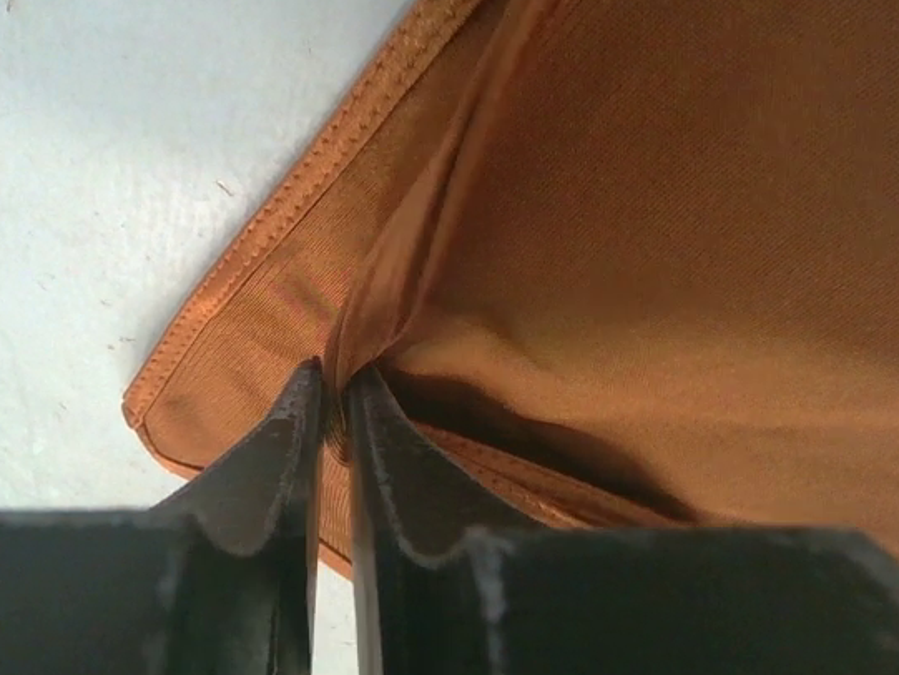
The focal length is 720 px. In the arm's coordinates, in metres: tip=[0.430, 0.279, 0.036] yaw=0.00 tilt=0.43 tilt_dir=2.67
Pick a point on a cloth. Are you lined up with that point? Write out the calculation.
Cloth: pixel (652, 211)
Spot straight below the gripper: (367, 314)
Gap right in the picture ≈ 0.051 m
Gap up in the picture ≈ 0.043 m
Picture right, in the arm's axes = (cos(yaw), sin(yaw)) = (cos(0.00), sin(0.00)) = (1.000, 0.000)
Picture up, in the arm's axes = (-sin(yaw), cos(yaw)) = (0.000, 1.000)
Move = gap right × picture right + gap up × picture up = 0.051 × (1.000, 0.000) + 0.043 × (0.000, 1.000) = (0.051, 0.043) m
Goal = tip + move = (0.430, 0.279) + (0.051, 0.043) = (0.481, 0.322) m
Distance to move = √(0.051² + 0.043²) = 0.067 m
Lined up (within 0.02 m)? 0.067 ≥ 0.02, so no
